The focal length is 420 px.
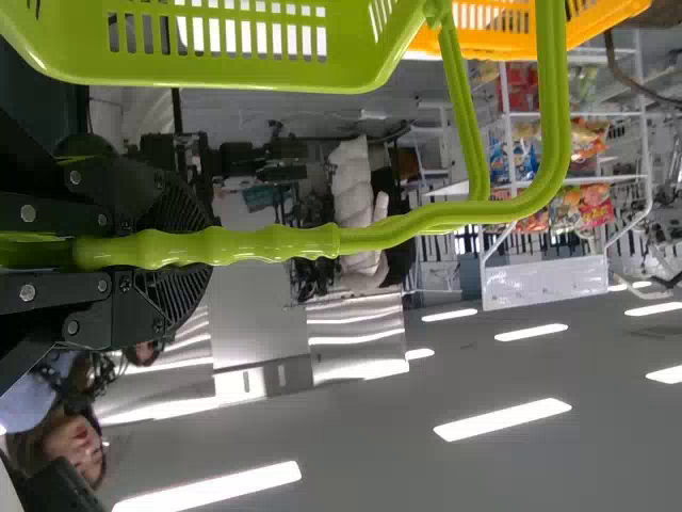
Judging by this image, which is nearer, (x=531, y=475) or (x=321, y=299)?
(x=531, y=475)

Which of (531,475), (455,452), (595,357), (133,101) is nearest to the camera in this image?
(133,101)

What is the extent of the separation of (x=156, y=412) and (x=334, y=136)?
9.978 ft

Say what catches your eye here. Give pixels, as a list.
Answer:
- handle (266, 244)

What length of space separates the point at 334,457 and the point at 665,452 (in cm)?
236.6

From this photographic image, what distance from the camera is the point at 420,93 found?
3.134 m

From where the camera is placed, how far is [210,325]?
3.968 meters

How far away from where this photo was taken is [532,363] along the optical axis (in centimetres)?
505.2

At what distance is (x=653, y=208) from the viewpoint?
3.172m

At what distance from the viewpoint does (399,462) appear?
10.242 ft

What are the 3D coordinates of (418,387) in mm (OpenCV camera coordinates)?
(861, 1498, 4609)

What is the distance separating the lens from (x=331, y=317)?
4.111 m

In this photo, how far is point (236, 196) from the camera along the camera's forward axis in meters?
4.729

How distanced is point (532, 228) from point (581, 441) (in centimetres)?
221.8

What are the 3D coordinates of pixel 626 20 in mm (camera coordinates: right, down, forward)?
(1000, -809, 1449)

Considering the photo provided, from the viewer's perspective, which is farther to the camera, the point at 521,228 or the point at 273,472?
the point at 273,472

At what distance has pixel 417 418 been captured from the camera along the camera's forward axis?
151.22 inches

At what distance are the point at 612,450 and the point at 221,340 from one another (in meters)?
3.308
